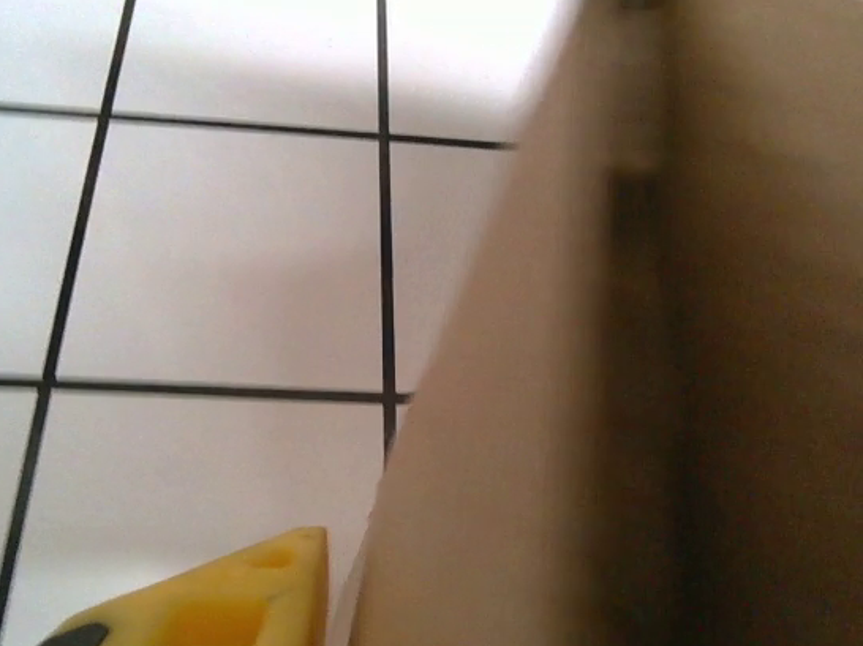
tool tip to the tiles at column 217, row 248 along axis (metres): 0.12
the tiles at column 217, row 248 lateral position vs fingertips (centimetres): left by 5
